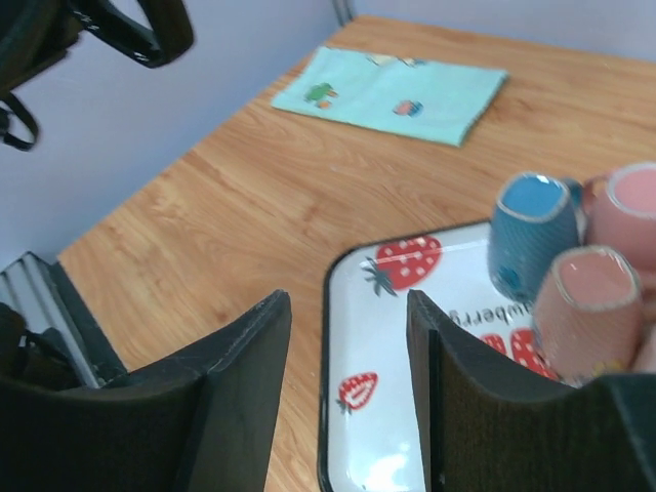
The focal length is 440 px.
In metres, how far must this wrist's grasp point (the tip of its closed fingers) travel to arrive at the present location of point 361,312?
0.31

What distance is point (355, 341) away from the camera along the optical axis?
0.43 meters

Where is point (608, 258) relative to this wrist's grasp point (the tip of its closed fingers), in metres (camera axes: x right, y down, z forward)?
(0.185, -0.010, 0.135)

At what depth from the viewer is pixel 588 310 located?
0.886ft

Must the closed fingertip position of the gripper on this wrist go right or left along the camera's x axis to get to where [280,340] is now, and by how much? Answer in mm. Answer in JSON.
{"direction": "left", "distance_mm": 21}

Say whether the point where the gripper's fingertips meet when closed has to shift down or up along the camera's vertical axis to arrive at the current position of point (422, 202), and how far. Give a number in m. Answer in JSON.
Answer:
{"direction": "up", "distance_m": 0.070}

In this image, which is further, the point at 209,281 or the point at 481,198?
the point at 209,281

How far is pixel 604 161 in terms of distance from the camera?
46.1cm

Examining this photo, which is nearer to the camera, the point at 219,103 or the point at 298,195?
the point at 298,195

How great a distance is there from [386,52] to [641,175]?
541mm

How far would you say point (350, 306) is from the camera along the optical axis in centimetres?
46.1

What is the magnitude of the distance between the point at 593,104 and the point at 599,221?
274 mm

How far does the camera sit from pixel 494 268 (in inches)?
15.51

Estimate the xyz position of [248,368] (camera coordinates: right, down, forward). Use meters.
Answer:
(-0.017, 0.027, 0.098)

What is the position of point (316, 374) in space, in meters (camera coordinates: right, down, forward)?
(-0.010, 0.125, 0.432)

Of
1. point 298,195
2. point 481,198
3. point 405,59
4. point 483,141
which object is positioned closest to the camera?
point 481,198

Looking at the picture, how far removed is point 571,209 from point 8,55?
13.77 inches

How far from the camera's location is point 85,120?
702mm

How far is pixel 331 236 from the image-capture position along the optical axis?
1.763 ft

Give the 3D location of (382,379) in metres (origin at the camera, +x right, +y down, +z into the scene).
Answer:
(0.051, 0.122, 0.400)

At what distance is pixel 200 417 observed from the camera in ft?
0.23

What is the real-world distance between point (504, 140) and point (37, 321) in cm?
66.6

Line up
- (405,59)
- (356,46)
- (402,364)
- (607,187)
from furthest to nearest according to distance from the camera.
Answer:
(356,46), (405,59), (402,364), (607,187)

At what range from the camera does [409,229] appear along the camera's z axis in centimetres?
50.1

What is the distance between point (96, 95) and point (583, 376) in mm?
739

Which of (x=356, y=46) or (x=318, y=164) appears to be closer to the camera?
(x=318, y=164)

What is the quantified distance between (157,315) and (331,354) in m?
0.25
